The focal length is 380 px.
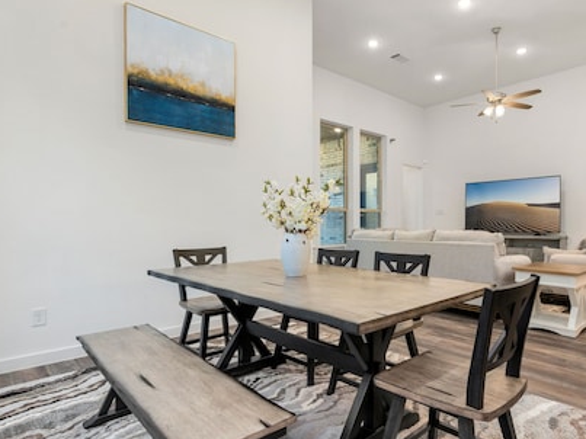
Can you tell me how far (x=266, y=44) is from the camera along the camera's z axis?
408cm

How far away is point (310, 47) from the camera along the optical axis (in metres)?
4.39

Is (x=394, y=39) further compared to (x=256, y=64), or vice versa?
(x=394, y=39)

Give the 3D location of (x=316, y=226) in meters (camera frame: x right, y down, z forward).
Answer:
(0.16, 0.04, 2.25)

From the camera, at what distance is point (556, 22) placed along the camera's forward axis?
445 cm

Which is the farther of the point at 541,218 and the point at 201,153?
the point at 541,218

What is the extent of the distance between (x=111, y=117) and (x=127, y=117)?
0.11m

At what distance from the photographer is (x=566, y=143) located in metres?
5.93

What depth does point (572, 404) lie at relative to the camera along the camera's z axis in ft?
6.04

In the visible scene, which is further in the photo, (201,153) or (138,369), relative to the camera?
(201,153)

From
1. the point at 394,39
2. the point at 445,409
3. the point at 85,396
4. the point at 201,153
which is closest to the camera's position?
the point at 445,409

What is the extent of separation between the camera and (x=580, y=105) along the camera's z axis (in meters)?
5.72

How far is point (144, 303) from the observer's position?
3324mm

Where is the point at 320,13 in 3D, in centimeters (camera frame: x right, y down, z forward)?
(39, -260, 480)

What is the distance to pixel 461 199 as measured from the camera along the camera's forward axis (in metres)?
7.50

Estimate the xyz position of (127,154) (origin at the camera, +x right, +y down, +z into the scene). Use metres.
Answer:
(-1.28, -0.51, 3.27)

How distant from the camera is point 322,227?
6552 mm

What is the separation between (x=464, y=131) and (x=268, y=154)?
17.4 ft

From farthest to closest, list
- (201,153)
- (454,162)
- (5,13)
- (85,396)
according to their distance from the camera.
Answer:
(454,162), (201,153), (5,13), (85,396)

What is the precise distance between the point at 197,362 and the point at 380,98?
677 centimetres

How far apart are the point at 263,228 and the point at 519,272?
262cm

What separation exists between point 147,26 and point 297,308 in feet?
9.72

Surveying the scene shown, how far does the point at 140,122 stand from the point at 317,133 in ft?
11.4
